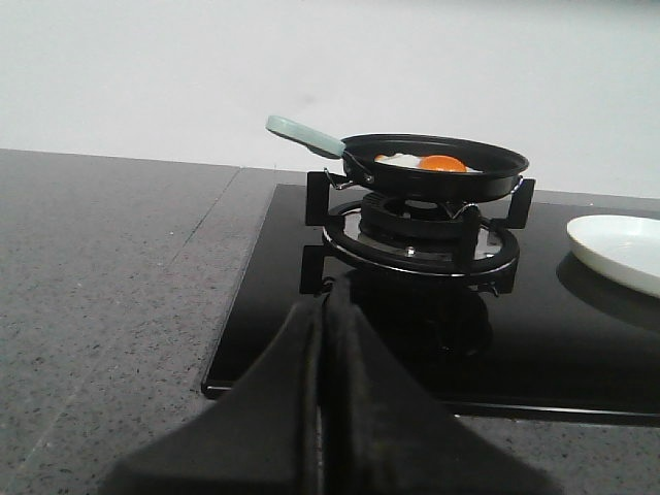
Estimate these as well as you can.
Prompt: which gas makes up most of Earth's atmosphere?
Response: Nitrogen

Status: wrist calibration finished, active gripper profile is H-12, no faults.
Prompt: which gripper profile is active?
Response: H-12

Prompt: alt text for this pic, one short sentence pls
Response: A dark pan with an egg in it sits on a black stovetop, with a white dish to the right.

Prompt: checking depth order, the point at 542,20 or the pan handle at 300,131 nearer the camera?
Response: the pan handle at 300,131

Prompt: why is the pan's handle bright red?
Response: It isn't red, the handle is a pale green.

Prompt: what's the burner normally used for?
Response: Heating food for cooking

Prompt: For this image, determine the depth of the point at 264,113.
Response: approx. 70 cm

